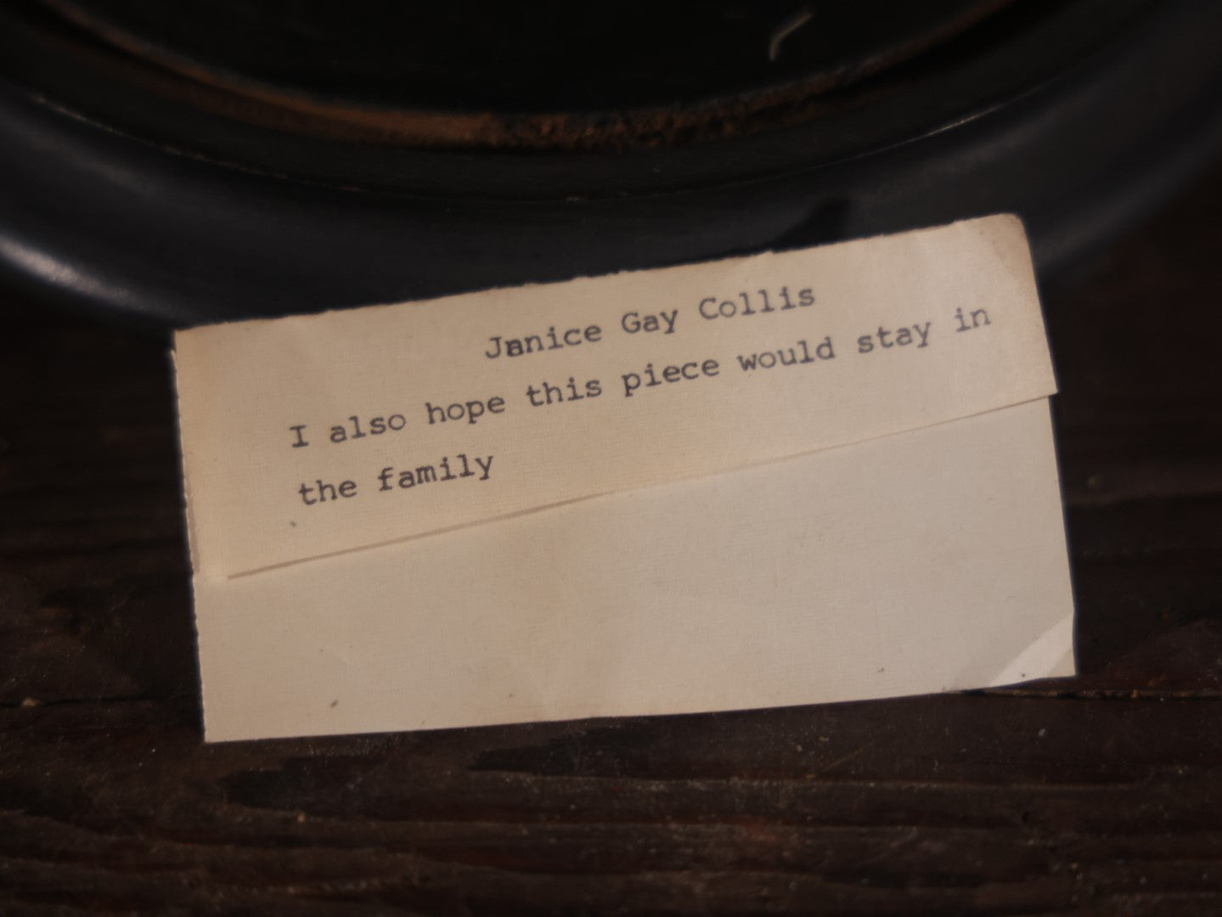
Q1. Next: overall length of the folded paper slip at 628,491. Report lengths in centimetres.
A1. 10.2 centimetres.

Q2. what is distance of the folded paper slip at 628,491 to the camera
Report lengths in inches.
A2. 5.8 inches.

